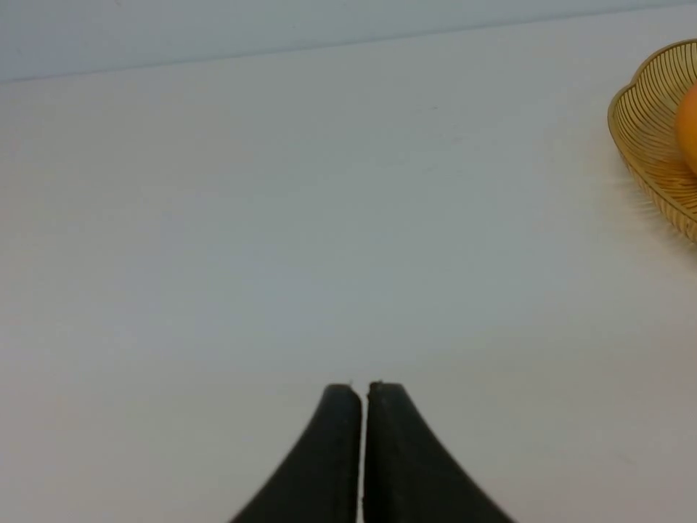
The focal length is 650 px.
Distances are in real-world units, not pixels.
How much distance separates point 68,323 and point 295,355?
0.408 ft

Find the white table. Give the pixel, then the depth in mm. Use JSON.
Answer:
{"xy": [171, 255], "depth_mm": 376}

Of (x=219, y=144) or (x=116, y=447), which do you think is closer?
(x=116, y=447)

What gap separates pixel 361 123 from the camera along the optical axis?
1.551ft

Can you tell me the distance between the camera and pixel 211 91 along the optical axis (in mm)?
537

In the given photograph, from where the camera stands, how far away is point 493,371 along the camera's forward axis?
0.954ft

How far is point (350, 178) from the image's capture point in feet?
1.376

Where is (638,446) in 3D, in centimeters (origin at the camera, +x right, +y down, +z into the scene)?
(11.3, 7.2, 25.7)

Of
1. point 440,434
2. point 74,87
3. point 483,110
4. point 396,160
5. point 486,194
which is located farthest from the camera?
point 74,87

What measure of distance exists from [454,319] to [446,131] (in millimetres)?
179

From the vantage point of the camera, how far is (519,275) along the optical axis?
33.6 centimetres

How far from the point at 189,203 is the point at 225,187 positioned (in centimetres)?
2.6

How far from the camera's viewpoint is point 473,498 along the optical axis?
0.257 ft

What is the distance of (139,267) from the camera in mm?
371

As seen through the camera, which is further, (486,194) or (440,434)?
(486,194)

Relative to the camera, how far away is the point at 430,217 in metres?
0.381

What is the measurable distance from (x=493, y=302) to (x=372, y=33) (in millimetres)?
344

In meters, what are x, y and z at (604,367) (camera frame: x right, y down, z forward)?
(0.112, 0.046, 0.287)
